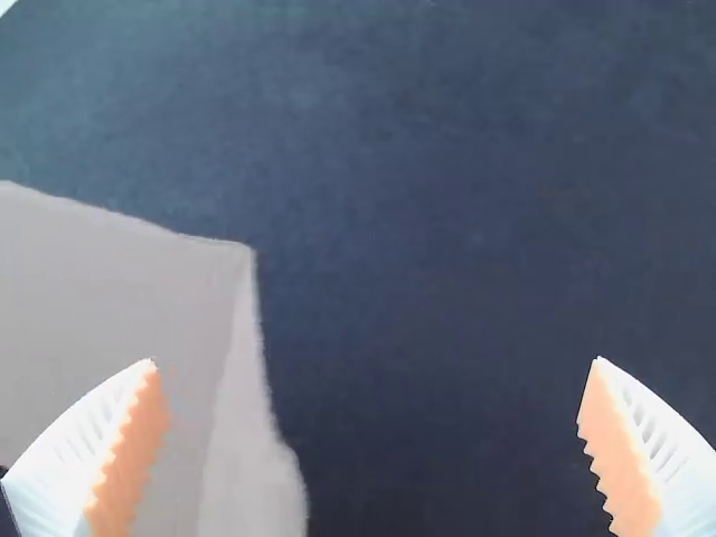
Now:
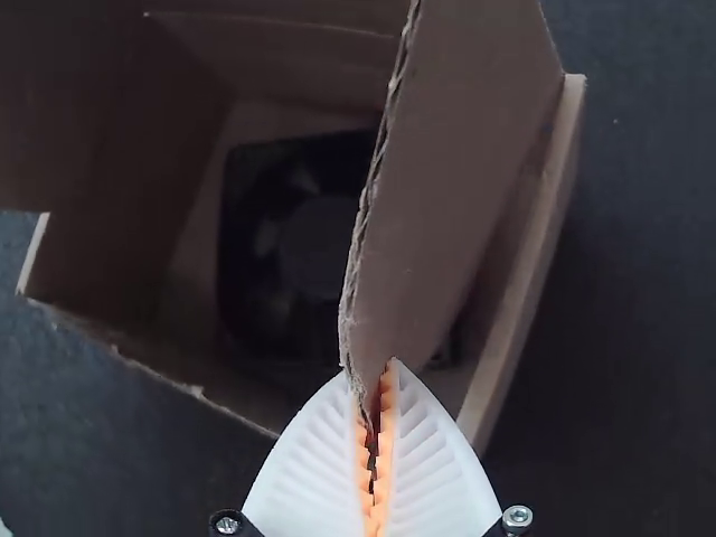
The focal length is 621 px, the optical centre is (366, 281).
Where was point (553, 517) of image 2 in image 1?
out of view
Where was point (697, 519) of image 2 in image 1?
out of view
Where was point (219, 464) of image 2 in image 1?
out of view
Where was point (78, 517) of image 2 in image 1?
out of view
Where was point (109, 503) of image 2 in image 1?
out of view
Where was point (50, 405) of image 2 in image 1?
out of view
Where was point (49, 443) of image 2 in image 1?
out of view
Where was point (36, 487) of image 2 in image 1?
out of view
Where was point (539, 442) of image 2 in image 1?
out of view
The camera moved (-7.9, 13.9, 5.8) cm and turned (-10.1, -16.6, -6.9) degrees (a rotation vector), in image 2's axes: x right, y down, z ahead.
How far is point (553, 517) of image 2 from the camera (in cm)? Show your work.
Same point in image 1: out of view, so can't triangulate
Estimated depth: about 21.7 cm
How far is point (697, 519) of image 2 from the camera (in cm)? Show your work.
Same point in image 1: out of view, so can't triangulate
Estimated depth: about 20.0 cm
